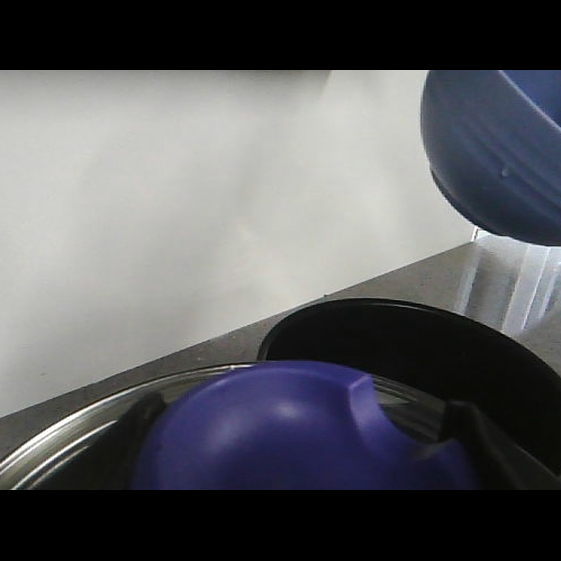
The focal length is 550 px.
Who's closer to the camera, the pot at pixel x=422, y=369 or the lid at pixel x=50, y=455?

lid

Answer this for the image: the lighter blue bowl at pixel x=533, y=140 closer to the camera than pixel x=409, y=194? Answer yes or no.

Yes.

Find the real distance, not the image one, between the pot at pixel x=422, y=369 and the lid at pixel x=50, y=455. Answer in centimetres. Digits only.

25.0

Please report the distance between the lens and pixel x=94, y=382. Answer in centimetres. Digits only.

47.9

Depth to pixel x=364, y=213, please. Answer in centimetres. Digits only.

65.2

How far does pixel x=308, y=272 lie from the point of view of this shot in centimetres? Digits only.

62.1

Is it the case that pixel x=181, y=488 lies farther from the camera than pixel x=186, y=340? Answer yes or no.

No.

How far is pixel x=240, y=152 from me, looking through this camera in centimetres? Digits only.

48.6

